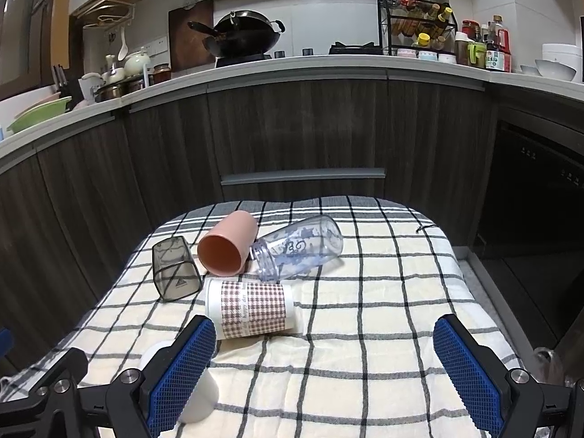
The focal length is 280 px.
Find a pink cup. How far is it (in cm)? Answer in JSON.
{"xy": [223, 250], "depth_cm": 40.3}
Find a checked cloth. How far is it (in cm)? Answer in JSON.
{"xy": [341, 415], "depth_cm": 22.0}
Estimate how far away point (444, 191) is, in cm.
96.5
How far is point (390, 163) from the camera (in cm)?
92.3
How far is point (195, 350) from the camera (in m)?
0.088
